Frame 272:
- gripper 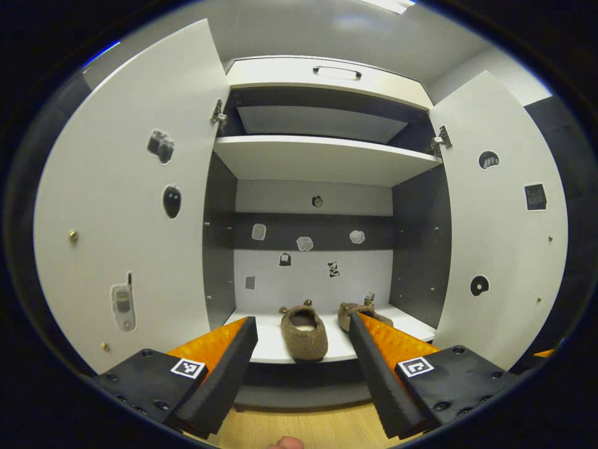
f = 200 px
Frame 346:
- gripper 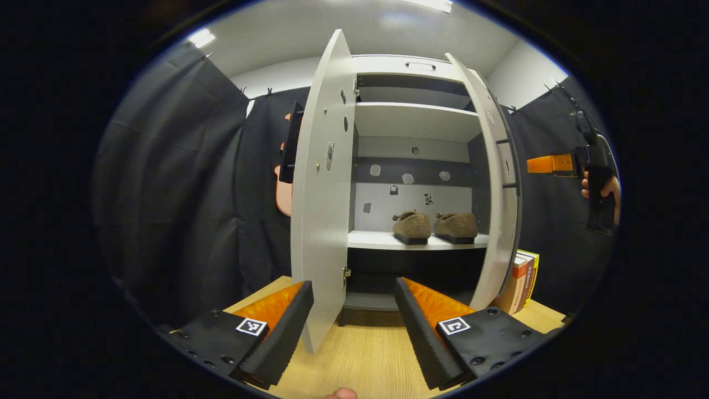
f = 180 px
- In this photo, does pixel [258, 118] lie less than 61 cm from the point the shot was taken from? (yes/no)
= No.
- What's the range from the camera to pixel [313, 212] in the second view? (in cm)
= 21.9
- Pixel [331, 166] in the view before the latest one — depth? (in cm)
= 46.3
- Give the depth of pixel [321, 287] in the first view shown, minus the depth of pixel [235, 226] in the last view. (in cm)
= -23.9
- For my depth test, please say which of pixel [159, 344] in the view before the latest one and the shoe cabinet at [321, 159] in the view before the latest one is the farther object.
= shoe cabinet at [321, 159] in the view before the latest one
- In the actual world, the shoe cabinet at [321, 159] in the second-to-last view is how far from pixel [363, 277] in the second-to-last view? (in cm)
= 42.7
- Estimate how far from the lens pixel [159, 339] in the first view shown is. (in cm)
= 13.8
